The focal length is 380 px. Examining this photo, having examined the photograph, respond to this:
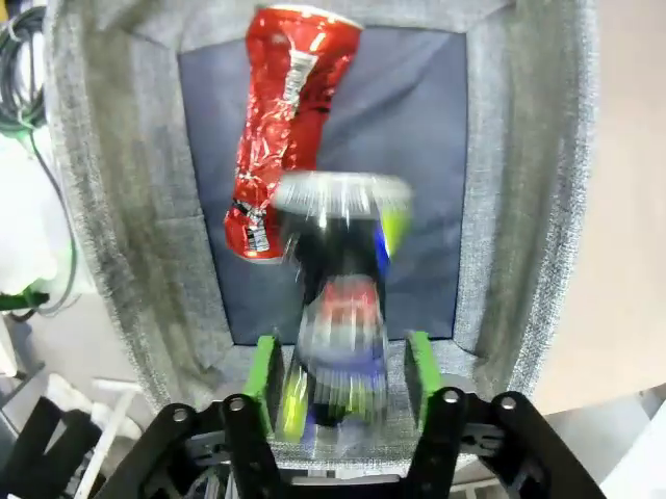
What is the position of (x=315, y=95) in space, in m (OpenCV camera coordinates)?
(-0.008, -0.072, 0.158)

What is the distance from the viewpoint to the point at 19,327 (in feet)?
4.23

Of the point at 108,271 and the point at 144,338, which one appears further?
the point at 144,338

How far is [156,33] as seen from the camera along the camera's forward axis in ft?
0.54

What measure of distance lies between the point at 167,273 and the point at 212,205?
55 mm

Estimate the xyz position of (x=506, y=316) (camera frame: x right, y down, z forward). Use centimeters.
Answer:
(10.8, 3.8, 21.7)

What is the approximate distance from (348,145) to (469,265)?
108 mm

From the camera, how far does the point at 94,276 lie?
0.15m

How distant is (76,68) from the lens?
0.12 metres

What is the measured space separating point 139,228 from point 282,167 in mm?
97

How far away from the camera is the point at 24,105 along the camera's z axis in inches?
11.74

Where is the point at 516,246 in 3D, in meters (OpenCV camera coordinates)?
(0.105, -0.006, 0.200)

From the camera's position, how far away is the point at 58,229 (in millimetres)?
347

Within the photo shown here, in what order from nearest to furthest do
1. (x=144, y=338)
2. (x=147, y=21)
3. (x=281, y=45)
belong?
(x=281, y=45) → (x=147, y=21) → (x=144, y=338)

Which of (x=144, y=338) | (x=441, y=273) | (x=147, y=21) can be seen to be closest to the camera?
(x=147, y=21)

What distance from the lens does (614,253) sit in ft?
0.78

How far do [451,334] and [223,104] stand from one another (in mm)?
210

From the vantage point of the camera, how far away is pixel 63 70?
120mm

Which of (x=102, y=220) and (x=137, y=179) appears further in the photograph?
(x=137, y=179)

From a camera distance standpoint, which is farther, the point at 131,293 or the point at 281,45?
the point at 131,293

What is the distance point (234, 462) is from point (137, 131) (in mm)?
186

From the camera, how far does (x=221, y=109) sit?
19.4 centimetres

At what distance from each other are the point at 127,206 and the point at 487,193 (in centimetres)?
20.5
